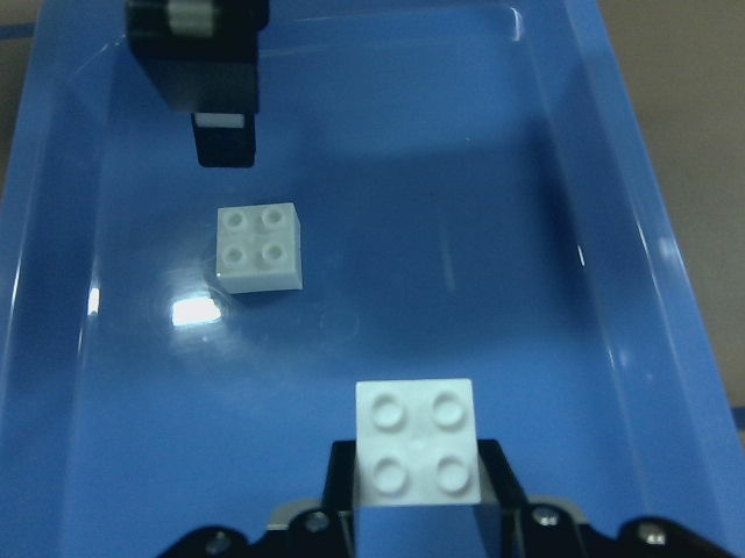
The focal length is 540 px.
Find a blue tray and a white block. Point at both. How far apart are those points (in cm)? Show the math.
Blue tray: at (454, 148), depth ≈ 26.0 cm
White block: at (417, 450), depth ≈ 14.0 cm
Gap in the image plane ≈ 11.1 cm
Depth gap = 26.0 − 14.0 = 12.0 cm
Distance = √(gap in the image plane² + depth gap²) = √(11.1² + 12.0²) = 16.3 cm
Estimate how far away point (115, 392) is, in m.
0.219
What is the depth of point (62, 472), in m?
0.207
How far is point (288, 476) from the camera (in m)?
0.206
